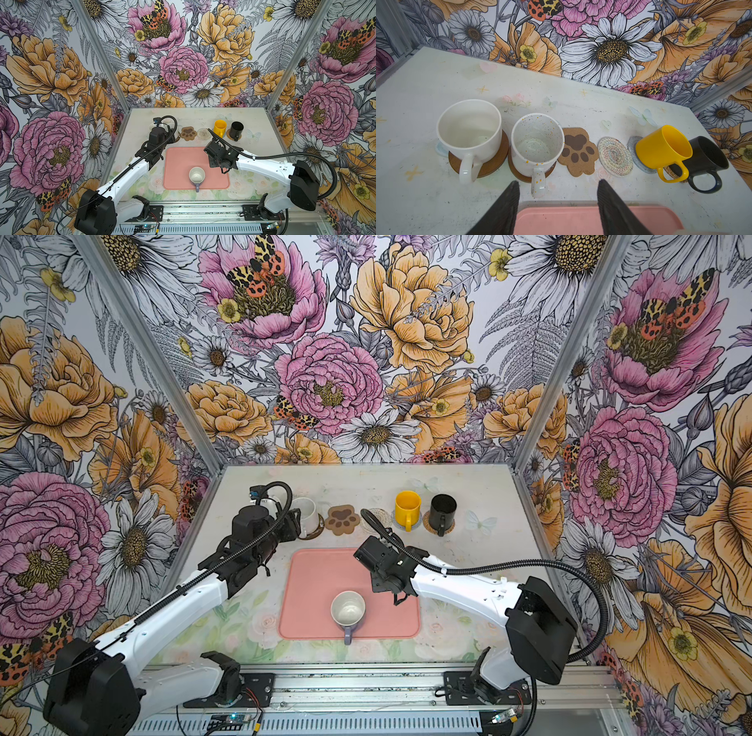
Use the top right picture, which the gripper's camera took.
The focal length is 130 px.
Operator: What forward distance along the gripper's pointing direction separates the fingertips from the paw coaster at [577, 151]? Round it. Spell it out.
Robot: twenty centimetres
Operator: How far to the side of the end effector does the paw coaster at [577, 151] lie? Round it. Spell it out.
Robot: right: five centimetres
